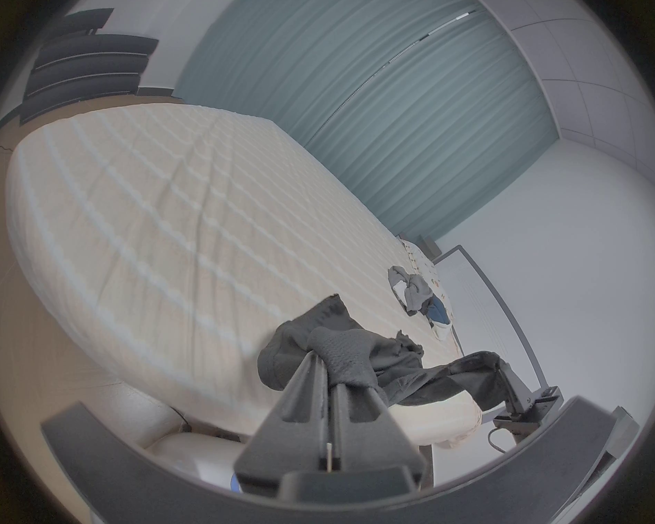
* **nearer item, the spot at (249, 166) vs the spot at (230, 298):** the spot at (230, 298)
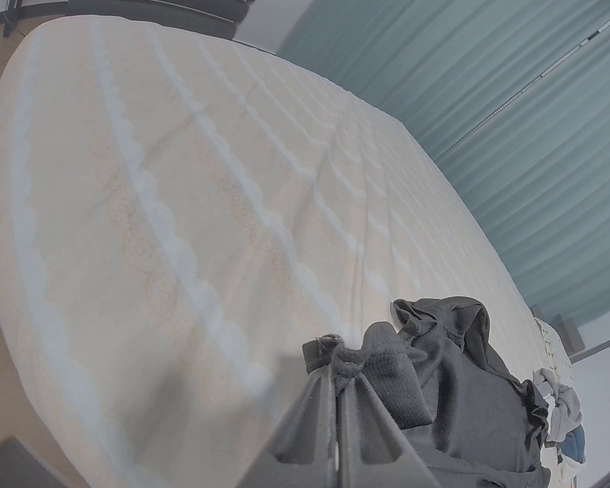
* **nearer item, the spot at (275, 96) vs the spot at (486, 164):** the spot at (275, 96)
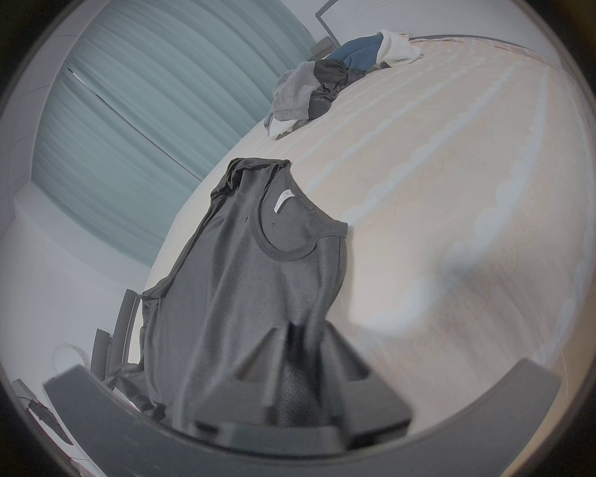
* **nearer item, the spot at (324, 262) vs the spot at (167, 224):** the spot at (324, 262)
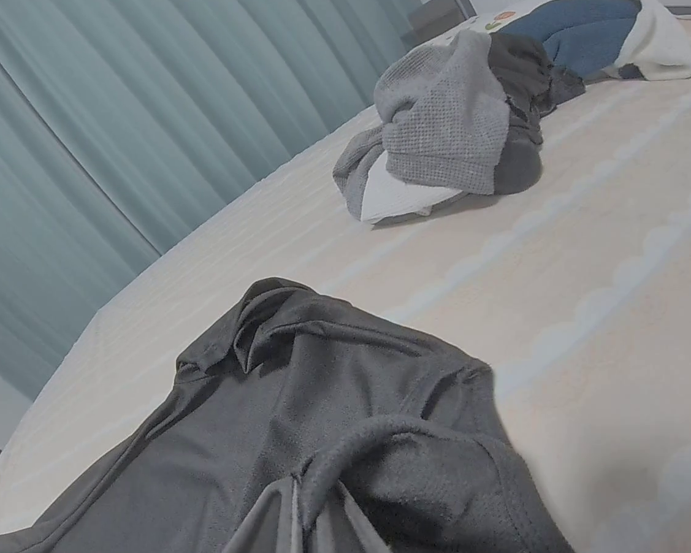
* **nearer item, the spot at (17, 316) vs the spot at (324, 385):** the spot at (324, 385)
